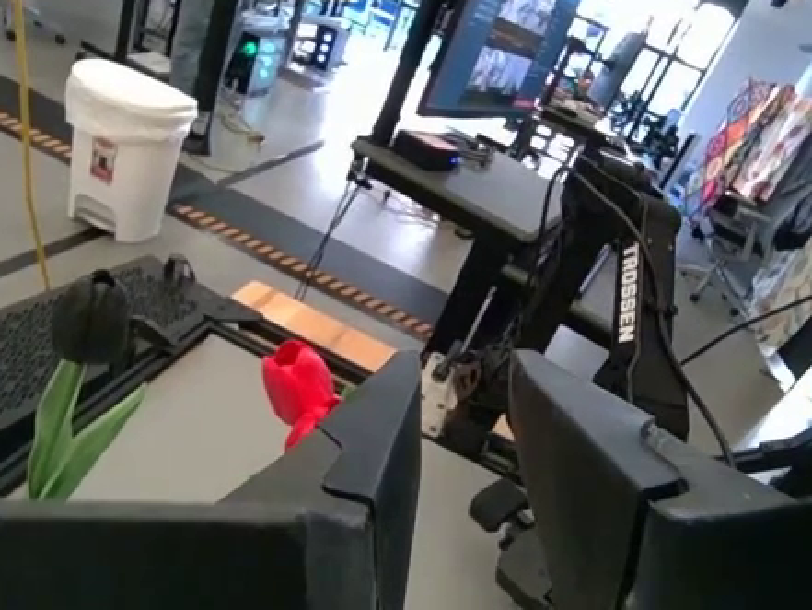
Do you know how far the fingertips are from the long leaf near (56, 410) (metres)?
=> 0.264
